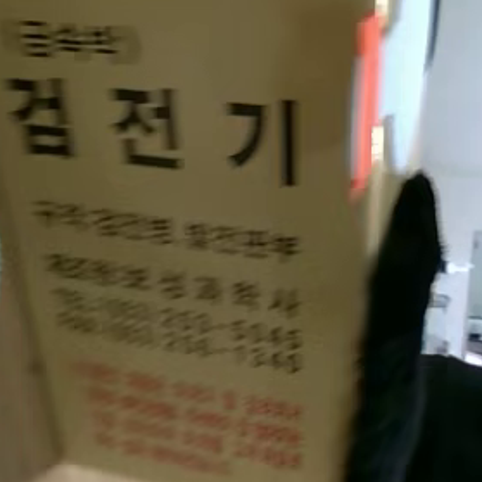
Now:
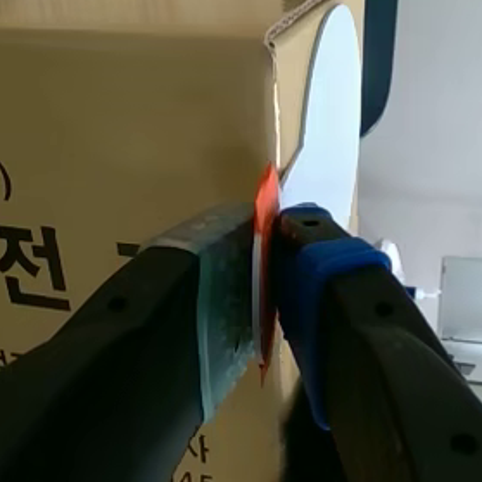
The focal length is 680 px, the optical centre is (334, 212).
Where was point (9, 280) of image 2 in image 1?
[127, 141]
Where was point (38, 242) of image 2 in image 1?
[158, 104]
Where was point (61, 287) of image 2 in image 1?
[174, 147]
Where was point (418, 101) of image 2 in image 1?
[456, 73]
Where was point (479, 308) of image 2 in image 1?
out of view
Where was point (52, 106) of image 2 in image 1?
out of view
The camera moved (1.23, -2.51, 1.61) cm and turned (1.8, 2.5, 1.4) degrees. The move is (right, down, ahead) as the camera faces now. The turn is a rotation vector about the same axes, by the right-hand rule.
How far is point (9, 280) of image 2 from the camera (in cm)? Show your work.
Same point in image 1: (127, 141)
Lens distortion: small
With the camera's turn undone = (127, 141) rotated by (-1.8, -2.5, -1.4) degrees = (93, 167)
Shift in y = 167 − 280 = -113 px
Pixels from centre = 167 − 212 = -45 px
Depth = (focal length × move down − pixels from centre × move ahead) / shift = (680 × (-2.51) − (-45) × 1.61) / (-113) = (-1706.8 − (-72.45)) / (-113) = -1634.35 / (-113) = 14.5 cm
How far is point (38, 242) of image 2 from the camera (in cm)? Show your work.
Same point in image 1: (158, 104)
Lens distortion: small
With the camera's turn undone = (158, 104) rotated by (-1.8, -2.5, -1.4) degrees = (124, 129)
Shift in y = 129 − 242 = -113 px
Pixels from centre = 129 − 212 = -83 px
Depth = (focal length × move down − pixels from centre × move ahead) / shift = (680 × (-2.51) − (-83) × 1.61) / (-113) = (-1706.8 − (-133.63)) / (-113) = -1573.17 / (-113) = 13.9 cm
